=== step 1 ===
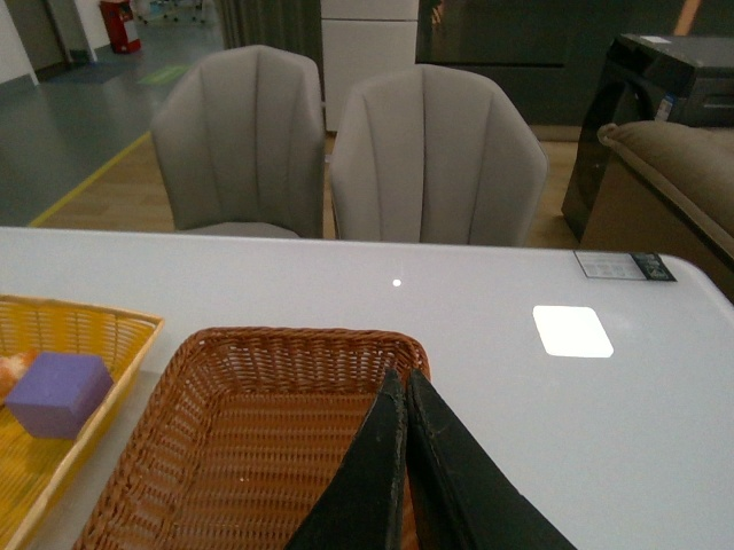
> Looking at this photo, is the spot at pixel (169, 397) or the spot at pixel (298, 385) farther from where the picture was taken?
the spot at pixel (298, 385)
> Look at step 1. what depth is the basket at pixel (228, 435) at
about 0.435 meters
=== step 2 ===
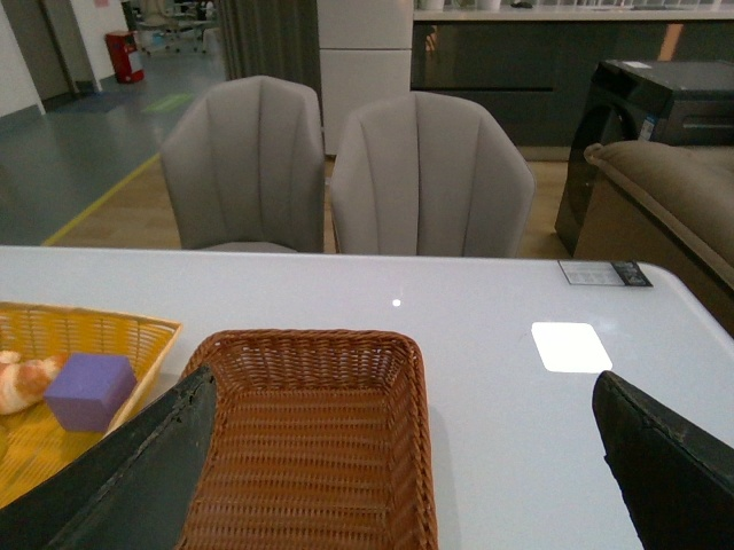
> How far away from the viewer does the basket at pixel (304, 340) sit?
about 0.521 meters
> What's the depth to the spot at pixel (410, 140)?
about 1.003 meters
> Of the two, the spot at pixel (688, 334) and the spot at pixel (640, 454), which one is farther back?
the spot at pixel (688, 334)
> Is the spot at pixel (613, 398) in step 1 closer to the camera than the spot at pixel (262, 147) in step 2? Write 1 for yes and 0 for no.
1
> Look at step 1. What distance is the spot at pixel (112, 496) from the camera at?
about 0.334 meters
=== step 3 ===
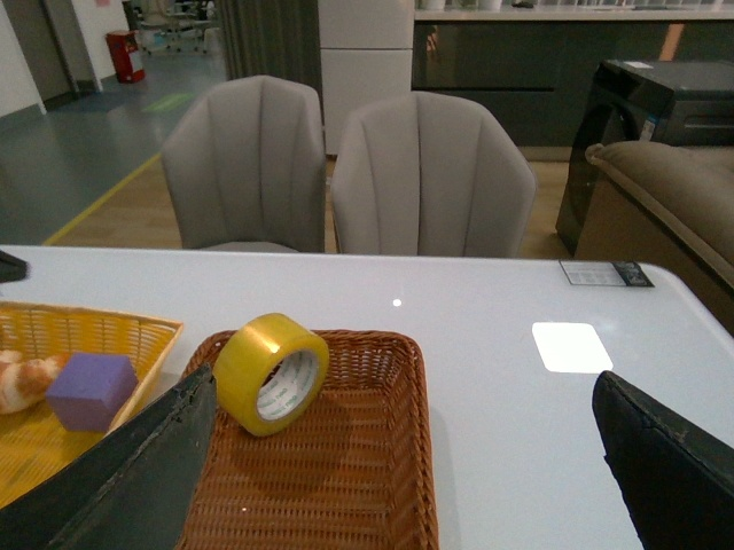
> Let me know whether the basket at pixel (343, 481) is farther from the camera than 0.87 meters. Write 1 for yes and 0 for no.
0
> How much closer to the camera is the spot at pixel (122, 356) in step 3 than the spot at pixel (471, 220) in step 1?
0.542 meters
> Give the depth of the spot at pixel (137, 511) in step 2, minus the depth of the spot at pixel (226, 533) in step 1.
-0.292 meters
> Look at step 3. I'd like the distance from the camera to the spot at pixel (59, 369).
about 0.516 meters
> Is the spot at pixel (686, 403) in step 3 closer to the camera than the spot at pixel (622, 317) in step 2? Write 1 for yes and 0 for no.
1
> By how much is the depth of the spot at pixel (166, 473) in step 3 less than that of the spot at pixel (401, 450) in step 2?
0.355 meters
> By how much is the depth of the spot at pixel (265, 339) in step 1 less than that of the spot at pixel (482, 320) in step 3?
0.207 meters
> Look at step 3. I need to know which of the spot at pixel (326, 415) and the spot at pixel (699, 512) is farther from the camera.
the spot at pixel (326, 415)
